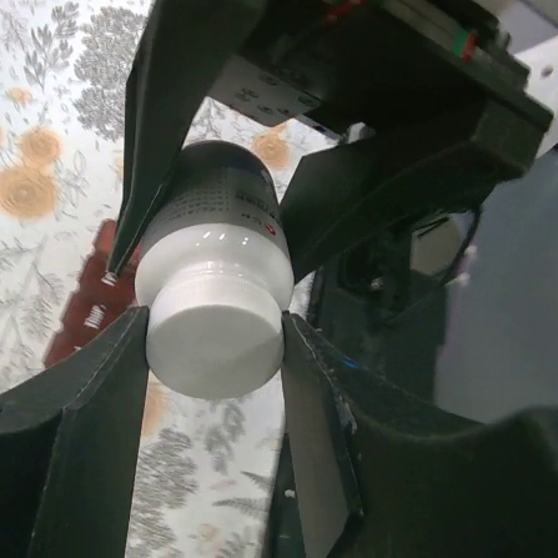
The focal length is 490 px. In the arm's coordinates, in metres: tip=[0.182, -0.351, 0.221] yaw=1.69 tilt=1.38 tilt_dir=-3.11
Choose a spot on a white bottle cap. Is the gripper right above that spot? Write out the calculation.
White bottle cap: at (214, 332)
Where the gripper would land: (215, 322)
Offset right in the picture ≈ -0.007 m
Offset up in the picture ≈ -0.009 m
Picture right, in the arm's axes = (cos(yaw), sin(yaw)) = (cos(1.69), sin(1.69)) = (-0.119, 0.993)
Picture up, in the arm's axes = (-sin(yaw), cos(yaw)) = (-0.993, -0.119)
Move = offset right × picture right + offset up × picture up = -0.007 × (-0.119, 0.993) + (-0.009) × (-0.993, -0.119) = (0.010, -0.006) m
Target = tip + move = (0.182, -0.351) + (0.010, -0.006) = (0.192, -0.357) m
Distance to move = √(0.010² + (-0.006)²) = 0.012 m
Lined up (within 0.02 m)? 0.012 < 0.02, so yes
